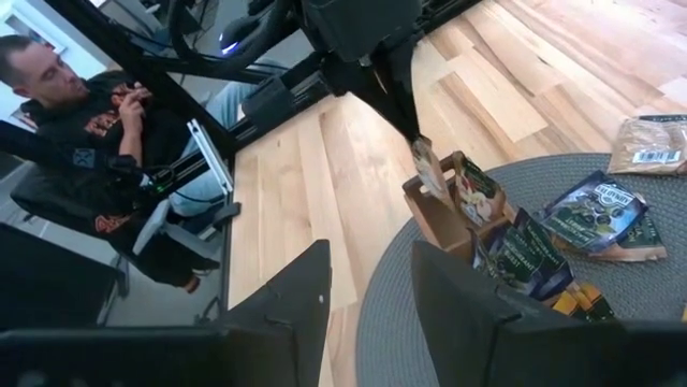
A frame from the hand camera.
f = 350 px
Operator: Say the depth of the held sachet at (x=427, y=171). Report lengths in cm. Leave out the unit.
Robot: 28.2
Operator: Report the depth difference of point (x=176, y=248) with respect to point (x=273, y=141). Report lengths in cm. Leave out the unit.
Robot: 67.7
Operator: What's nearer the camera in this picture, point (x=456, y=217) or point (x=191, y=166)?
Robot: point (x=456, y=217)
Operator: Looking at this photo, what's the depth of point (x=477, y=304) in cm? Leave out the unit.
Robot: 6.7
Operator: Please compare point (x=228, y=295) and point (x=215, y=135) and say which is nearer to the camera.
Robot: point (x=228, y=295)
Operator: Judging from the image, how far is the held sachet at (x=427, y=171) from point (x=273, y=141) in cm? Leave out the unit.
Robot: 44.4
